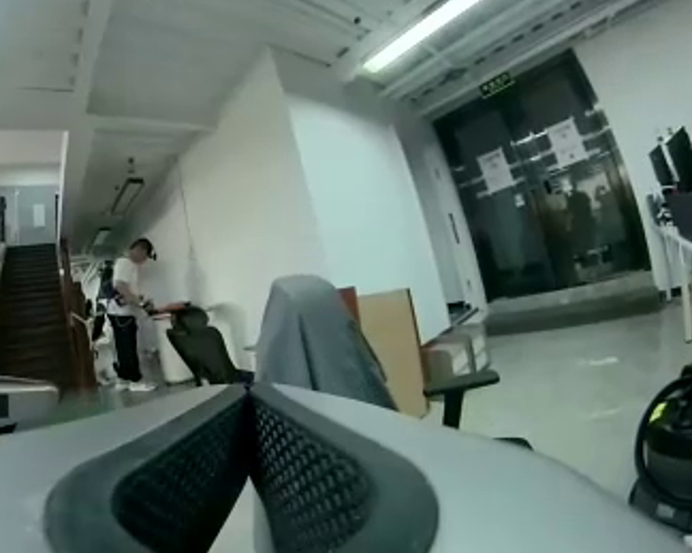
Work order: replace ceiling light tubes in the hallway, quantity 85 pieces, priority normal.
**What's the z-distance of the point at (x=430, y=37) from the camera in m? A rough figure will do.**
2.5 meters

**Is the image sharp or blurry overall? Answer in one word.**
Blurry

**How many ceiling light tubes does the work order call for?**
85 pieces

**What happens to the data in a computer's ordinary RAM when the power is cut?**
The data in ordinary RAM is lost when the power is cut.

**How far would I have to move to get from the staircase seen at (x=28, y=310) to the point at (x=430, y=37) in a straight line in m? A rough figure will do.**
6.8 meters

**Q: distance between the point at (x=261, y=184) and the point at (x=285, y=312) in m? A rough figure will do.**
1.9 meters

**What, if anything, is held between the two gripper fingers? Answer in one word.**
Nothing

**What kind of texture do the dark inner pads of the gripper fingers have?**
They have a bumpy, grid-like texture.

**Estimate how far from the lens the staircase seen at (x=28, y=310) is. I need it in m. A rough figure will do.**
3.7 meters

